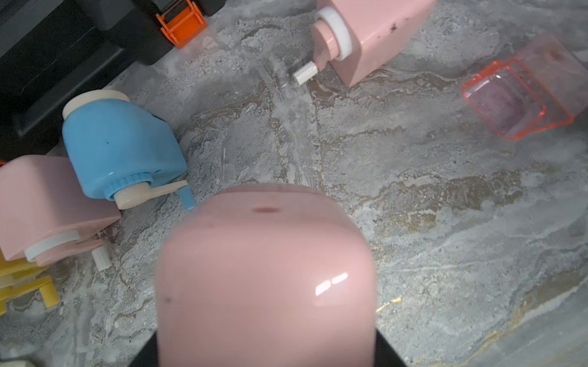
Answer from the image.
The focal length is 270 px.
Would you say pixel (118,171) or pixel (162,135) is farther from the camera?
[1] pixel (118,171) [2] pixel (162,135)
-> 2
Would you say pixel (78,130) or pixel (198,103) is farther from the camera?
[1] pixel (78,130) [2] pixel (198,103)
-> 2
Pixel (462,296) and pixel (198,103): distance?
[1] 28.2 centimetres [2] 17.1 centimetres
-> 1
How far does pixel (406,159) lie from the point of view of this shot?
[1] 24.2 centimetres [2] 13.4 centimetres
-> 1
